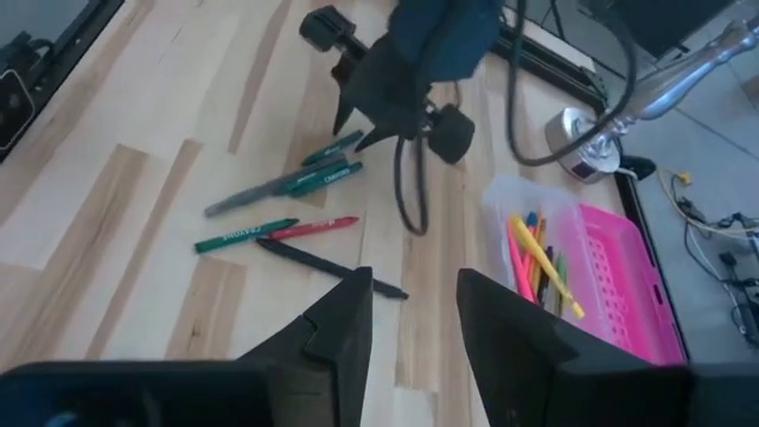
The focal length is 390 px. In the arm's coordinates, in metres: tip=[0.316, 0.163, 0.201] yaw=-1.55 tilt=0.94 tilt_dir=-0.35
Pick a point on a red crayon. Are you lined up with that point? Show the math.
Red crayon: pixel (310, 229)
Spot straight below the gripper: (262, 367)
Error right in the picture: about 0.025 m
Error up in the picture: about 0.117 m
Picture right, in the arm's axes = (cos(yaw), sin(yaw)) = (cos(-1.55), sin(-1.55)) = (0.021, -1.000)
Picture up, in the arm's axes = (-sin(yaw), cos(yaw)) = (1.000, 0.021)
Move = error right * picture right + error up * picture up = 0.025 * (0.021, -1.000) + 0.117 * (1.000, 0.021) = (0.118, -0.023) m
Goal = tip + move = (0.316, 0.163) + (0.118, -0.023) = (0.434, 0.140) m
Distance to move = sqrt(0.118^2 + (-0.023)^2) = 0.120 m
Lined up (within 0.02 m)? 0.120 >= 0.02, so no
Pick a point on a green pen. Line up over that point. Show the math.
Green pen: pixel (241, 236)
Spot straight below the gripper: (262, 367)
Error right in the picture: about -0.032 m
Error up in the picture: about 0.099 m
Picture right, in the arm's axes = (cos(yaw), sin(yaw)) = (cos(-1.55), sin(-1.55)) = (0.021, -1.000)
Picture up, in the arm's axes = (-sin(yaw), cos(yaw)) = (1.000, 0.021)
Move = error right * picture right + error up * picture up = -0.032 * (0.021, -1.000) + 0.099 * (1.000, 0.021) = (0.098, 0.034) m
Goal = tip + move = (0.316, 0.163) + (0.098, 0.034) = (0.414, 0.197) m
Distance to move = sqrt(0.098^2 + 0.034^2) = 0.104 m
Already lined up (within 0.02 m)? 0.104 >= 0.02, so no
